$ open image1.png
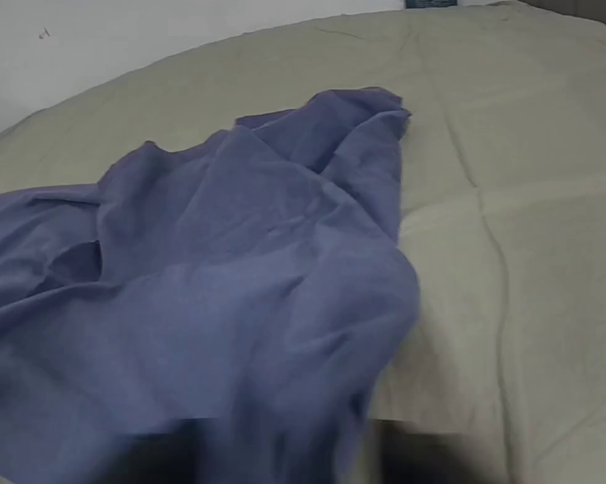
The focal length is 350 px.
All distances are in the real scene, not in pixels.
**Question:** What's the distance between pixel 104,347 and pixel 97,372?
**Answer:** 18 mm

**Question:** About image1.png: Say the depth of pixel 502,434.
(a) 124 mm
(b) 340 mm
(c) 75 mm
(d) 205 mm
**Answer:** a

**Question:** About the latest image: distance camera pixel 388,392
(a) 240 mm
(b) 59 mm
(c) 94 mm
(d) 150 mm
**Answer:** d

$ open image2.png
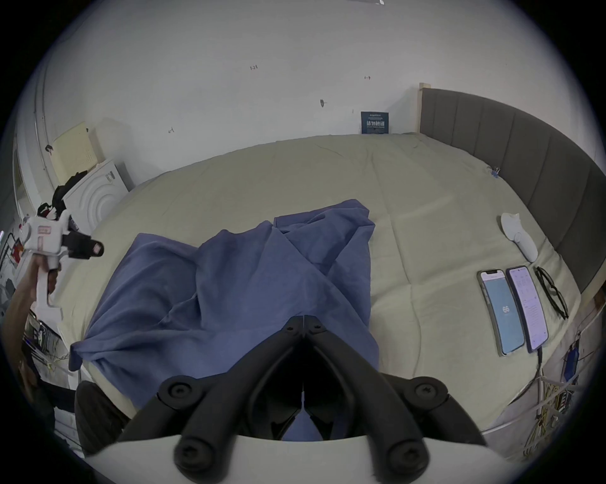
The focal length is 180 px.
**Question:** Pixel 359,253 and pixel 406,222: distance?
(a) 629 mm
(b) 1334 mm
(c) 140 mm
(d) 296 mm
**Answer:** c

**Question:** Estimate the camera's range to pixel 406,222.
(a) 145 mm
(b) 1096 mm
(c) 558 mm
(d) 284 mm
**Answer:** d

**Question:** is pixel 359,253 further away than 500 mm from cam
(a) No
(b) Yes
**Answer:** a

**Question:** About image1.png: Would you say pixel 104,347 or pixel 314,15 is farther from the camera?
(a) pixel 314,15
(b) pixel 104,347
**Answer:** a

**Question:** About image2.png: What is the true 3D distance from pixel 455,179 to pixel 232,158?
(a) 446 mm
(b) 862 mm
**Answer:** b

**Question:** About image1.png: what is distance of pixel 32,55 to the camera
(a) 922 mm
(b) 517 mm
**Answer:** a

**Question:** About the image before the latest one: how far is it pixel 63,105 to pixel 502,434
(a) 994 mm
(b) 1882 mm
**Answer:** a

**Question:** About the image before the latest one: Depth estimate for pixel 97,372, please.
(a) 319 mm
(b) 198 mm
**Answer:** b

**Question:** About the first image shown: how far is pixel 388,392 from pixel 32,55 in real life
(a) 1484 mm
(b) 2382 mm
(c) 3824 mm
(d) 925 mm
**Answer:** a

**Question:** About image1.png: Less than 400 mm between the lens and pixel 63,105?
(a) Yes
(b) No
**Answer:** b

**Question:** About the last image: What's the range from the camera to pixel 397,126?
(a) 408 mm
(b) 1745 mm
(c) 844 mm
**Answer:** c

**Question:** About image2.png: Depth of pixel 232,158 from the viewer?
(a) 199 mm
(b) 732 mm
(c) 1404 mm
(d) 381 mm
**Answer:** b

